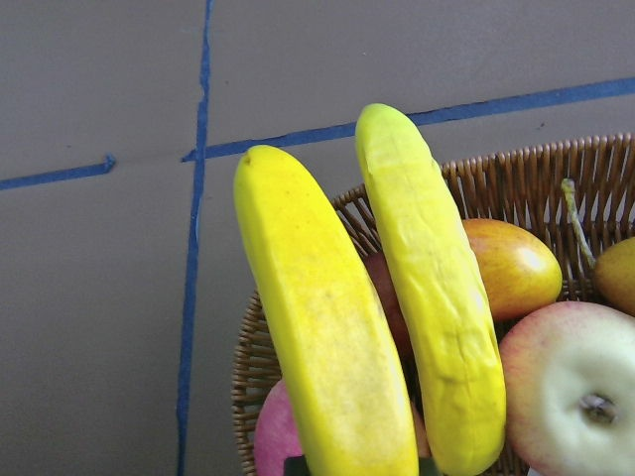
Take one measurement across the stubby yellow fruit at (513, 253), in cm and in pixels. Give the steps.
Real size ≈ 4.5 cm
Endpoints: (503, 221), (532, 311)
Size in pixels = √((532 - 503)² + (311 - 221)²) = 95 px
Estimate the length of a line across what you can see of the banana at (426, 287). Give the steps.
Real size ≈ 3.4 cm
Endpoints: (398, 295), (479, 275)
Size in pixels = √((479 - 398)² + (295 - 275)²) = 83 px
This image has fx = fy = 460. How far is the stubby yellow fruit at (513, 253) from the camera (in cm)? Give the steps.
Distance = focal length · real size / size in pixels = 460 · 4.5 / 95 = 21.8 cm
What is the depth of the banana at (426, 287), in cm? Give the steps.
Distance = focal length · real size / size in pixels = 460 · 3.4 / 83 = 18.8 cm
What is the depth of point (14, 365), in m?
0.386
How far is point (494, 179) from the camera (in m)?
0.245
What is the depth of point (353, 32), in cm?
34.0
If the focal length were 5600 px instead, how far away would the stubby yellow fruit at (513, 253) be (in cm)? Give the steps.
Distance = focal length · real size / size in pixels = 5600 · 4.5 / 95 = 265.3 cm
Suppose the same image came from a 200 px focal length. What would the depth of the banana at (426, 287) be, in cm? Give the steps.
Distance = focal length · real size / size in pixels = 200 · 3.4 / 83 = 8.2 cm
